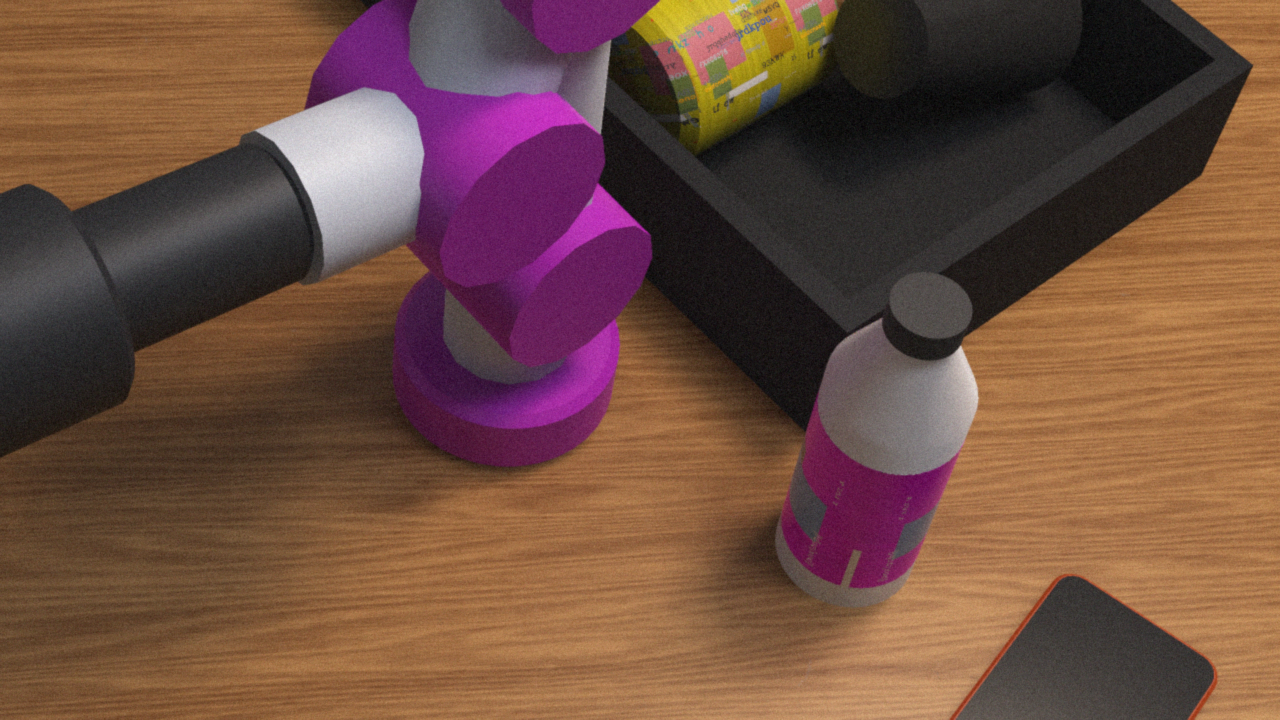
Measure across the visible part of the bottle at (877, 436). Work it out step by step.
Actual size ~ 5.6 cm
Edges: (813, 411), (953, 466)
Size in the image = sqrt((953 - 813)**2 + (466 - 411)**2) = 150 px
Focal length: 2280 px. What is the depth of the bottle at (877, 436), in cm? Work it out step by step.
Distance from the camera = focal length * actual size / size in the image = 2280 * 5.6 / 150 = 85.1 cm
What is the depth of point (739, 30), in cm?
99.8
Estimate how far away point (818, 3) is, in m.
1.02
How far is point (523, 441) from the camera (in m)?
0.92
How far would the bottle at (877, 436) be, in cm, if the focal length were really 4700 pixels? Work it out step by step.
Distance from the camera = focal length * actual size / size in the image = 4700 * 5.6 / 150 = 175.5 cm
